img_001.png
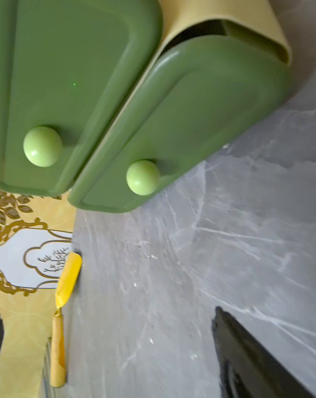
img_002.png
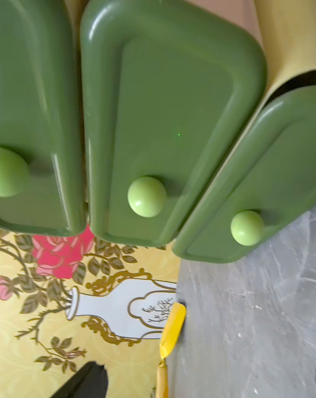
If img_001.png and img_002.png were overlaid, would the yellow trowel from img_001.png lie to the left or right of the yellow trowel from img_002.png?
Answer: left
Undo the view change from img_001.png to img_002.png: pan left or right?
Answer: right
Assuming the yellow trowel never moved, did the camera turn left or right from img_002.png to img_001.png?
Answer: right
